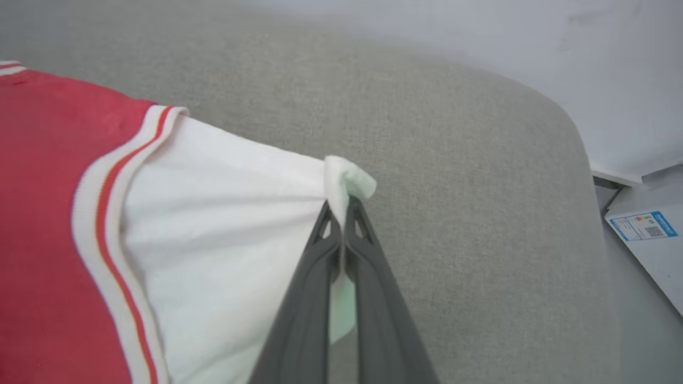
Operator: Can you see whether the spot at (615,224) or the spot at (414,54) is farther from the camera?
Robot: The spot at (615,224) is further.
Operator: Give me the depth of the spot at (531,361). In cm, please.
Robot: Close to 18.8 cm.
Operator: The spot at (446,323) is how far from the camera? In cm, please.
Robot: Depth: 18.3 cm.
Operator: How far are the spot at (615,224) and the spot at (108,41) from each other? In cm, please.
Robot: 104.3 cm
Operator: Tell me whether the spot at (108,41) is closer to the camera than the spot at (151,218). Return a boolean.
Robot: False
Operator: Could you estimate how far the spot at (87,164) is from the camera? In cm, please.
Robot: It's 17.2 cm away.
Operator: What's the as-the-crow-flies distance from the spot at (531,361) to the spot at (87,164)? In cm, please.
Robot: That's roughly 35.0 cm.
Operator: Taking depth into account, what's the distance between the spot at (151,218) and the spot at (414,54)? In cm, please.
Robot: 28.8 cm
